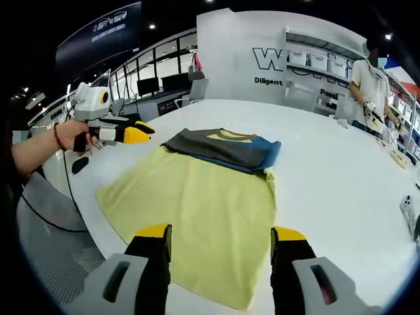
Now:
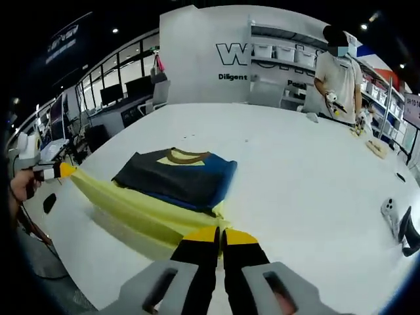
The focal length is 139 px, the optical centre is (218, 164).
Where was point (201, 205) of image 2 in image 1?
[253, 168]
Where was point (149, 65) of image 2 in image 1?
[185, 64]
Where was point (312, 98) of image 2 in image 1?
[343, 108]
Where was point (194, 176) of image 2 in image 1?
[244, 149]
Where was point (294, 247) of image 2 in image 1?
[331, 212]
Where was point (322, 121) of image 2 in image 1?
[351, 128]
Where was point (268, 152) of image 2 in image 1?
[305, 142]
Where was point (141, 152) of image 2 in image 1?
[190, 129]
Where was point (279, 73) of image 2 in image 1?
[312, 81]
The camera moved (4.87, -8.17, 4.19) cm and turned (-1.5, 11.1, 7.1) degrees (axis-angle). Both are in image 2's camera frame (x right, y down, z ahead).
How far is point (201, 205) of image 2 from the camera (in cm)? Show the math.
Same point in image 1: (253, 168)
Lens distortion: small
With the camera's turn undone = (253, 168) rotated by (1.5, -11.1, -7.1) degrees = (225, 162)
Parallax in y = 162 - 205 = -43 px
Pixels from centre = 162 - 164 = -2 px
Depth = (focal length * move down - pixels from centre * move ahead) / parallax = (139 * (-8.17) - (-2) * 4.19) / (-43) = (-1135.63 - (-8.38)) / (-43) = -1127.25 / (-43) = 26.2 cm
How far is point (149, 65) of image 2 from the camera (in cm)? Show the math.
Same point in image 1: (185, 64)
Lens distortion: too large to triangulate
Estimated depth: about 257.4 cm
